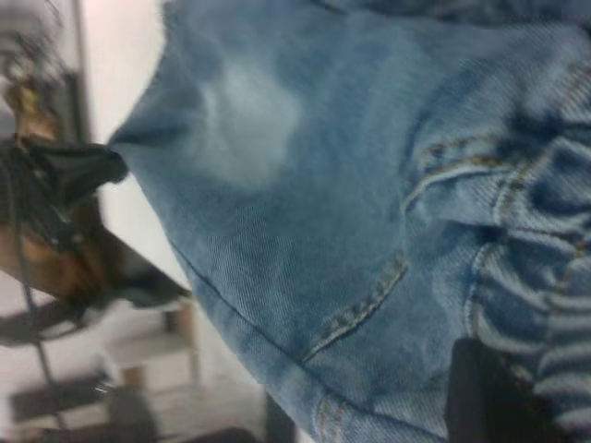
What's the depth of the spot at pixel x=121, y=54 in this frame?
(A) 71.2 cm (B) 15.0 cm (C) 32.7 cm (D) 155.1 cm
A
